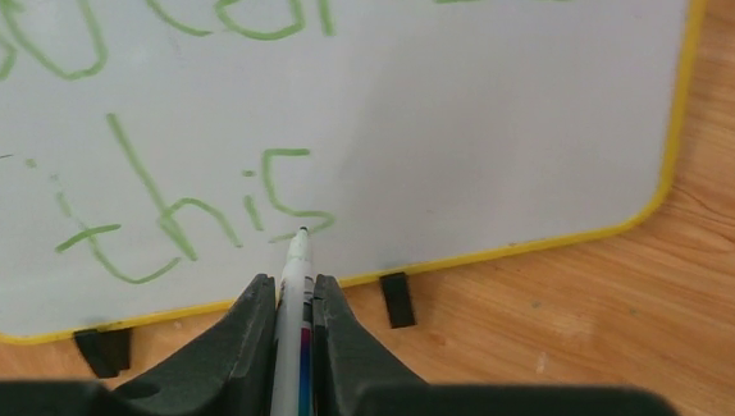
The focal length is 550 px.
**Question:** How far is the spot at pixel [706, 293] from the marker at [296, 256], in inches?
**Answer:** They're about 8.9 in apart.

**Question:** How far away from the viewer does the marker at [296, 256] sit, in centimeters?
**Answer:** It's 15.8 cm away.

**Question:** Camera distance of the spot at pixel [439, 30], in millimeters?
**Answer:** About 212 mm from the camera.

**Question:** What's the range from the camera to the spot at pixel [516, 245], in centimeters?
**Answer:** Maybe 27.2 cm.

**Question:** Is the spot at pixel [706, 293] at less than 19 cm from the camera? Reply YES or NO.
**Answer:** NO.

